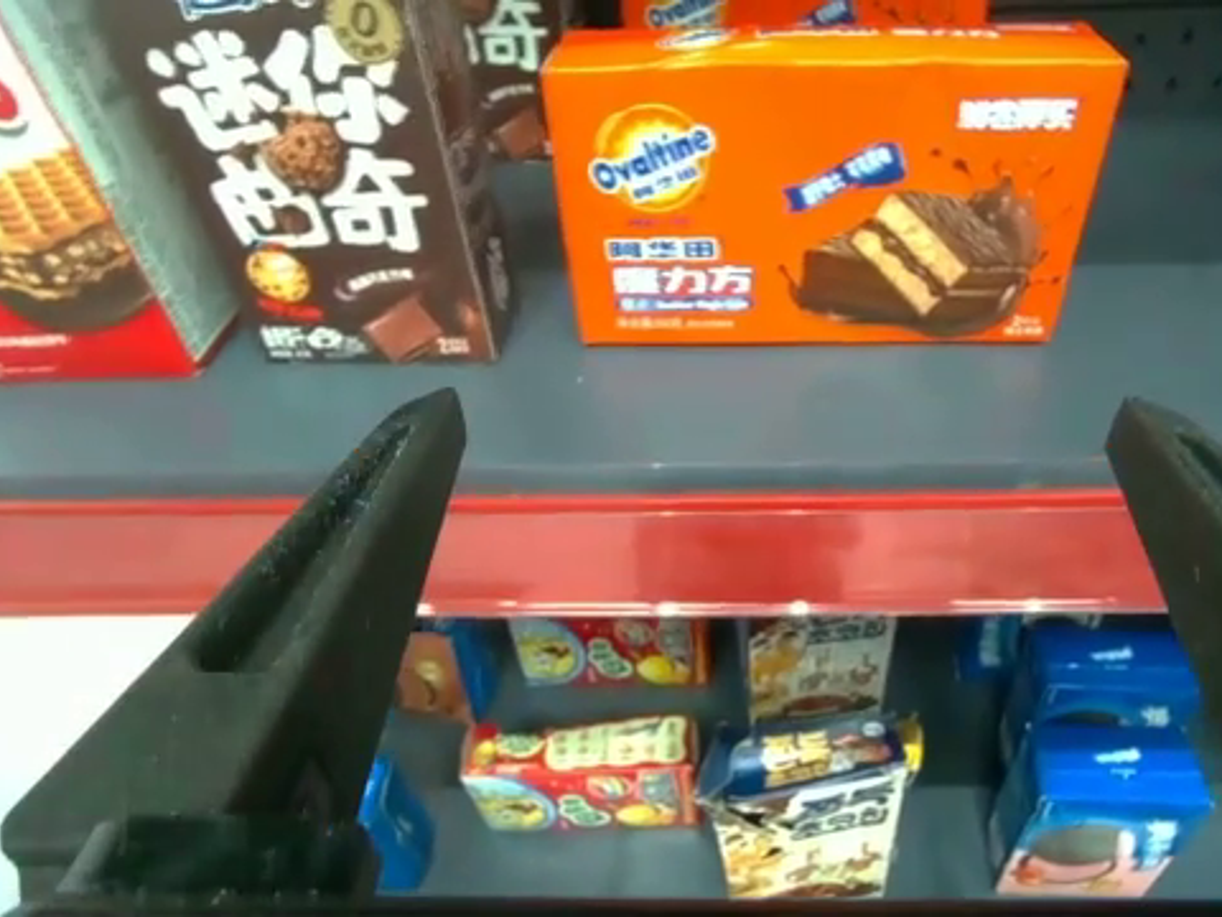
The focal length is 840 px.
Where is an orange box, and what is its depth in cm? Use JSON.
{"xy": [826, 179], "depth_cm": 26.7}
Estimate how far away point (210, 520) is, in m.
0.267
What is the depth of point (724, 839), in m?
0.479
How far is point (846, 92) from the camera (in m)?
0.248
